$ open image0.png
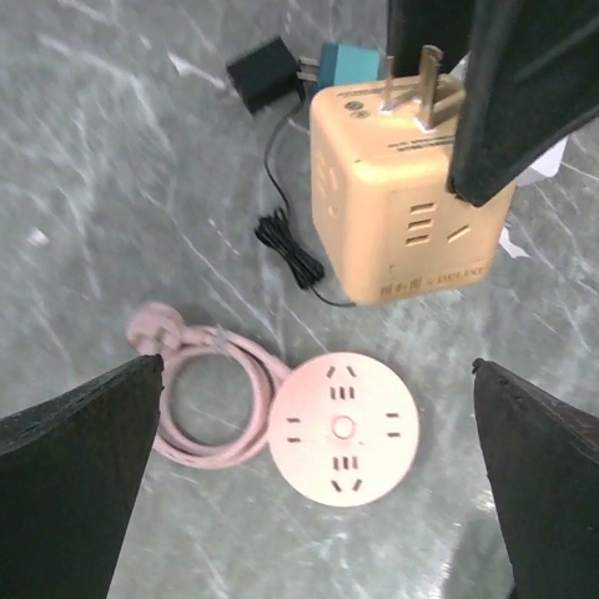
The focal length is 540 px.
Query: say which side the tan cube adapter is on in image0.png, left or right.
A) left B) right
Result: B
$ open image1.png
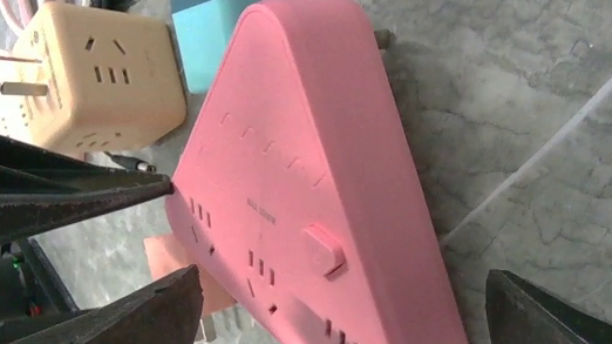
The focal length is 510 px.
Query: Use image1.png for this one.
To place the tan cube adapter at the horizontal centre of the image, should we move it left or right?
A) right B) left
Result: A
